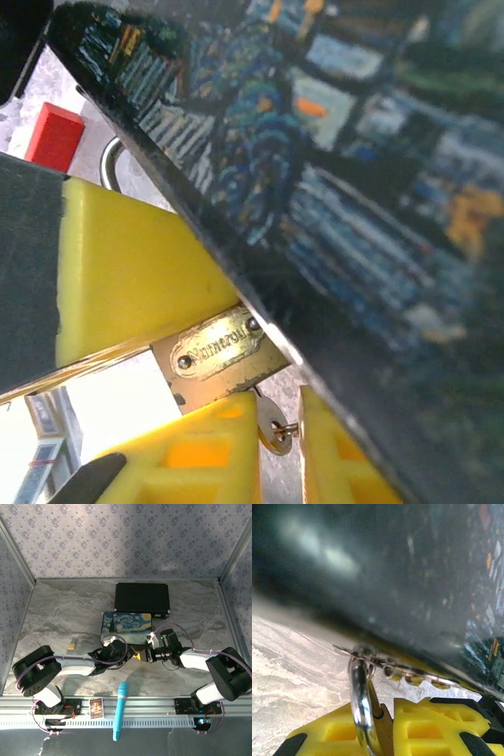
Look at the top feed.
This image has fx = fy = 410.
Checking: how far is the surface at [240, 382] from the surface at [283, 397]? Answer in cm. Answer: about 6.2 cm
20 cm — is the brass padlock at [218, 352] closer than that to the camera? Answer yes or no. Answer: yes
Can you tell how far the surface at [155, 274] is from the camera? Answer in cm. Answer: about 8.2 cm
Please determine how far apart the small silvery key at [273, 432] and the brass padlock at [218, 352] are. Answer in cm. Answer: about 2.3 cm
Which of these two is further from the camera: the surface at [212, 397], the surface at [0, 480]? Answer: the surface at [0, 480]
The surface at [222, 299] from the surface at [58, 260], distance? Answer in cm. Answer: about 3.2 cm
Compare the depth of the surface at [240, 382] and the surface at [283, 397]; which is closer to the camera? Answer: the surface at [240, 382]
